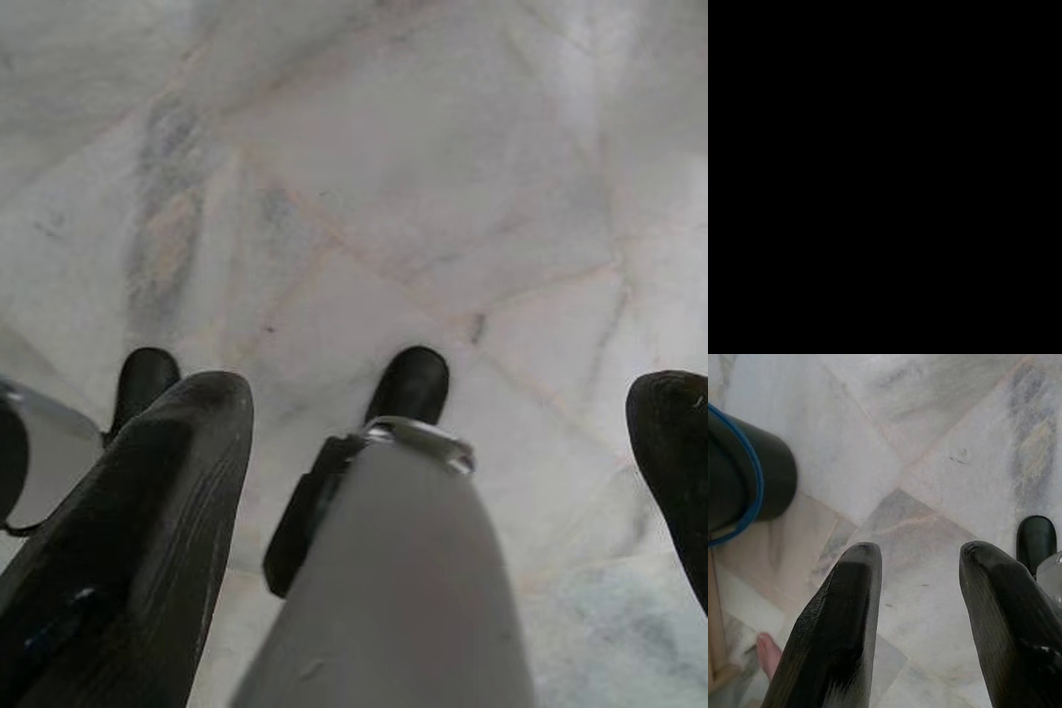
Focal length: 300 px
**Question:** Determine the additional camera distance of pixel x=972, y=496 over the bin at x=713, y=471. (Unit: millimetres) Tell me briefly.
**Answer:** Something like 125 mm.

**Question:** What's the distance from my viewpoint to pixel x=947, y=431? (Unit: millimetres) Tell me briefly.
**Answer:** Roughly 600 mm from the viewpoint.

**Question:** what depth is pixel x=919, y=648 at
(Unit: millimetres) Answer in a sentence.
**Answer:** The camera is 688 mm from pixel x=919, y=648.

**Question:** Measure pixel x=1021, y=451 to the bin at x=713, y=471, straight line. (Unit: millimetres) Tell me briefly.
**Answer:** Around 541 mm.

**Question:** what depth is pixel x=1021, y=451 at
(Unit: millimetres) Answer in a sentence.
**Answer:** That's 561 mm.

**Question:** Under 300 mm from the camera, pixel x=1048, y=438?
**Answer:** No

